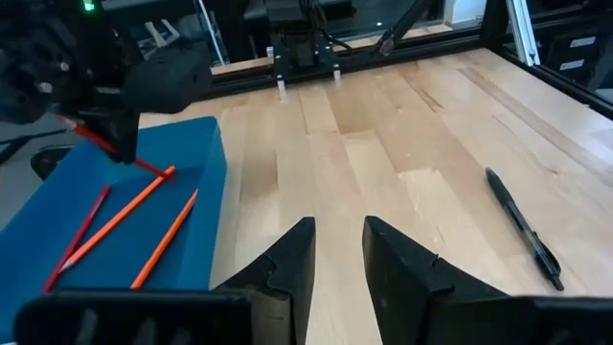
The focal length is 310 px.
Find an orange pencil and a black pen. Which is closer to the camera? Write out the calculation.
Orange pencil: at (167, 240), depth: about 32.2 cm
Black pen: at (548, 264), depth: about 24.5 cm
Depths: 24.5 < 32.2
Closer: black pen
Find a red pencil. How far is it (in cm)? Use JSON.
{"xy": [90, 216], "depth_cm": 37.0}
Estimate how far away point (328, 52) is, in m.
0.59
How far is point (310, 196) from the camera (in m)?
0.35
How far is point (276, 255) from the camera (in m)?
0.07
